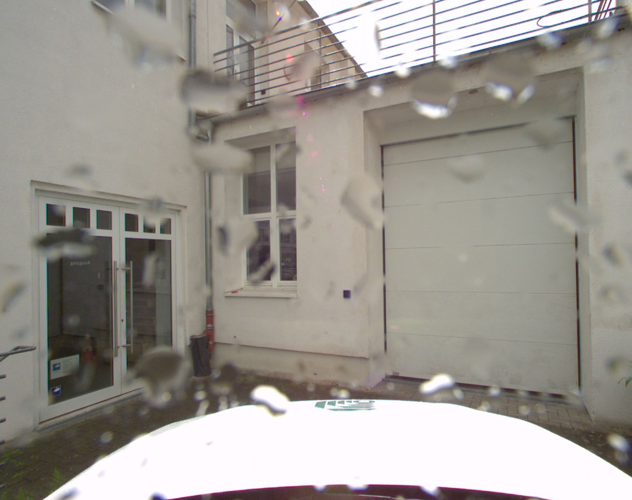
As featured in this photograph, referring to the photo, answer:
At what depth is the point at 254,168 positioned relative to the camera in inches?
262

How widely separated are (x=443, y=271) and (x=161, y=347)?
4.73 m

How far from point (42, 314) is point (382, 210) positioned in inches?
172

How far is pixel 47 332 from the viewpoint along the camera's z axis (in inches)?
169

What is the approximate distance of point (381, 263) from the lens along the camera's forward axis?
544 cm

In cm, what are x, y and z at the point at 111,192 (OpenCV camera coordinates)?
(-257, -71, 489)

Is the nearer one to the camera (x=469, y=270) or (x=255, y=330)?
(x=469, y=270)

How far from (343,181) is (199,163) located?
2.61 m

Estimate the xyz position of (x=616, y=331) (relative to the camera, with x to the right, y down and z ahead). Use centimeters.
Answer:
(304, 81, 353)

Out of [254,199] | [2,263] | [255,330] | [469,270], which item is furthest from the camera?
[254,199]

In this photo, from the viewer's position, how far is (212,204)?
243 inches

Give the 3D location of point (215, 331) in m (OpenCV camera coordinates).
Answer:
(-1.58, 1.27, 5.95)

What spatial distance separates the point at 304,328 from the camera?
207 inches

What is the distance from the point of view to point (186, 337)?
5838mm

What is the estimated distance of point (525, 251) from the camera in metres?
4.57

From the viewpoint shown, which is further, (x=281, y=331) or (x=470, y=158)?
(x=281, y=331)

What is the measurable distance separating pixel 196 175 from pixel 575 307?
5.66 metres

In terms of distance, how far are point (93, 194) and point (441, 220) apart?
177 inches

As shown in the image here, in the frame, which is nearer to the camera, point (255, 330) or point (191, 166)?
point (255, 330)

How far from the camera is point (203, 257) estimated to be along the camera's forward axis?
6214mm

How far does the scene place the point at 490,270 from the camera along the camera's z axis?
4.75m

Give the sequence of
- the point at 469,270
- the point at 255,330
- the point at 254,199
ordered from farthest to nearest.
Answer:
the point at 254,199 → the point at 255,330 → the point at 469,270

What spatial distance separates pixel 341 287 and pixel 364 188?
1.35 metres
